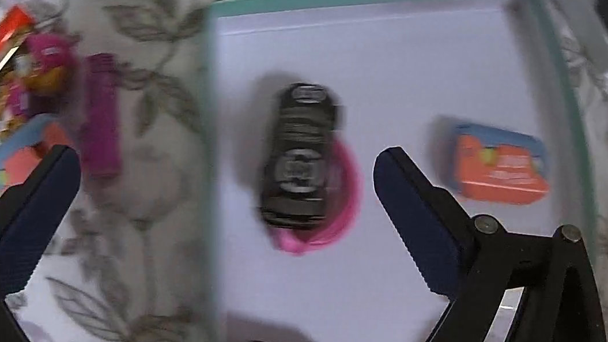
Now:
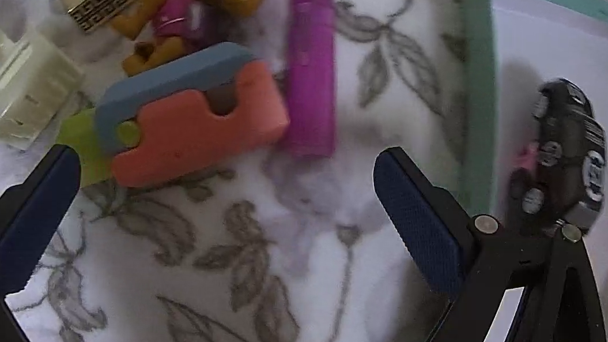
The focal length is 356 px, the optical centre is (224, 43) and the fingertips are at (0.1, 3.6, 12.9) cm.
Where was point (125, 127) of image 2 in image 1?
[1, 174]
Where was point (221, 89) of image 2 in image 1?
[42, 143]
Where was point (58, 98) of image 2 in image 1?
out of view
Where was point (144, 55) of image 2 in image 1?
[10, 128]
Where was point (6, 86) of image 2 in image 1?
out of view
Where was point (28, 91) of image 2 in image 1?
out of view
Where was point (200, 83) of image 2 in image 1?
[29, 142]
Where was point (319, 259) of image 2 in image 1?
[127, 242]
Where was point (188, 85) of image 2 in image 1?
[24, 144]
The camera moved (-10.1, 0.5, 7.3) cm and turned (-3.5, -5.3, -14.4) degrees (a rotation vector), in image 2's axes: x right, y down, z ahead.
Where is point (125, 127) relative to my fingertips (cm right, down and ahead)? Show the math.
Match in image 1: (1, 174)
Lens distortion: too large to triangulate
Depth ≈ 12.5 cm
Right of the camera ≈ -3.6 cm
Down from the camera ≈ 3.1 cm
Offset = (right, down, depth) − fingertips = (-3.6, 3.1, 12.5) − (0.1, 3.6, 12.9) = (-3.7, -0.5, -0.4) cm
If I closed now, would that point be between the fingertips? maybe
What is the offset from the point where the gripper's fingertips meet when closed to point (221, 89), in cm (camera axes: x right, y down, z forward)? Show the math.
Match in image 1: (42, 143)
Lens distortion: too large to triangulate
Depth ≈ 12.7 cm
Right of the camera = (x − centre x) × depth / focal length = (221 − 224) × 12.7 / 356 = -0.1 cm
Down from the camera = (y − centre y) × depth / focal length = (89 − 43) × 12.7 / 356 = 1.6 cm
Offset = (right, down, depth) − fingertips = (-0.1, 1.6, 12.7) − (0.1, 3.6, 12.9) = (-0.2, -2.0, -0.2) cm
If I closed now, would that point be between the fingertips? no
